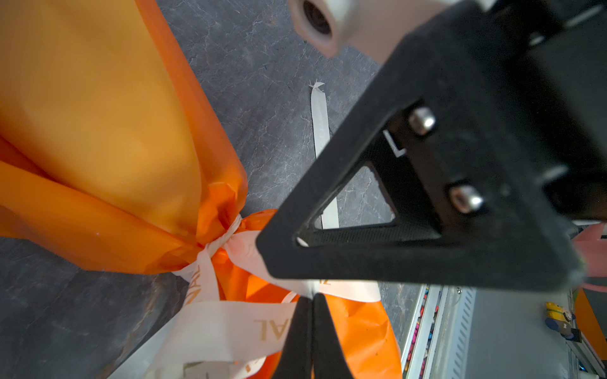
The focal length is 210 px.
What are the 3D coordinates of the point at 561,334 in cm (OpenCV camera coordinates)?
(61.1, 33.6, 51.4)

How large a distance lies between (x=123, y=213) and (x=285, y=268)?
96mm

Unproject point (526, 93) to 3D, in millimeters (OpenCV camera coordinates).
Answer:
(46, -18, 45)

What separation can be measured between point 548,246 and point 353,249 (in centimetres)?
4.2

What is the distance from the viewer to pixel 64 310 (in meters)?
0.142

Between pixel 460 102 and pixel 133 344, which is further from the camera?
pixel 133 344

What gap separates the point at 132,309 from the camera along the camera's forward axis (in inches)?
6.24

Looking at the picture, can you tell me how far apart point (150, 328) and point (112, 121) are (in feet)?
0.477

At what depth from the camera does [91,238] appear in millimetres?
104

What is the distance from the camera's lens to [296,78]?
0.293 meters

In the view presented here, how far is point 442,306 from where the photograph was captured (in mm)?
335

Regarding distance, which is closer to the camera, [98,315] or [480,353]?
[98,315]

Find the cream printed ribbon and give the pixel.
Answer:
(229, 325)

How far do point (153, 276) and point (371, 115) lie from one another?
0.197 metres

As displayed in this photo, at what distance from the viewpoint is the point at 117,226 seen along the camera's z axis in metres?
0.107

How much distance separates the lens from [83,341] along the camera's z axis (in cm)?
14.3

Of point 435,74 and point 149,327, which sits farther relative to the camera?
point 149,327

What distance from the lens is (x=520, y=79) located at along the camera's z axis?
0.147ft
